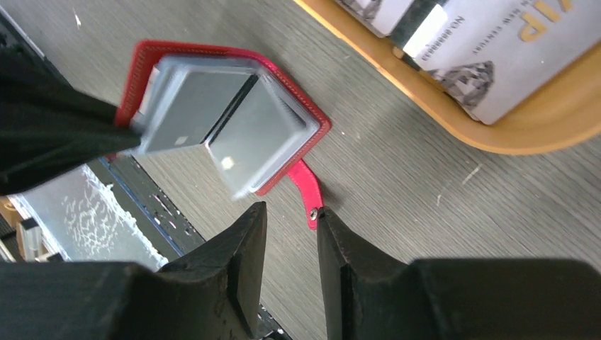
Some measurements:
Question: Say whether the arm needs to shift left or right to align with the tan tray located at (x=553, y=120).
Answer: right

